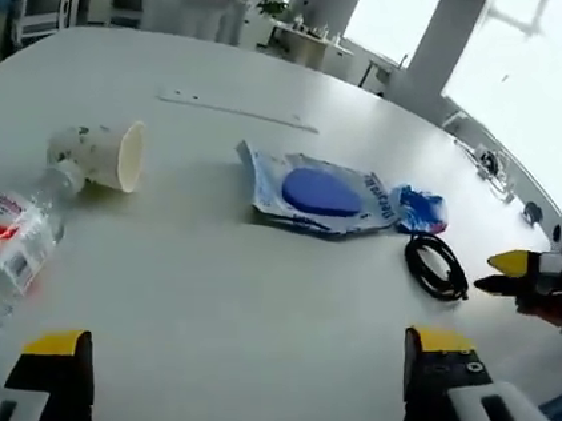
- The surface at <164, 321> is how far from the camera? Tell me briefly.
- Looks like 173 millimetres.
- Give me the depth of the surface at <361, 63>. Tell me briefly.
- Somewhere near 3165 millimetres.
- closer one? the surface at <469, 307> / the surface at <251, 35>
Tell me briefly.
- The surface at <469, 307> is closest.
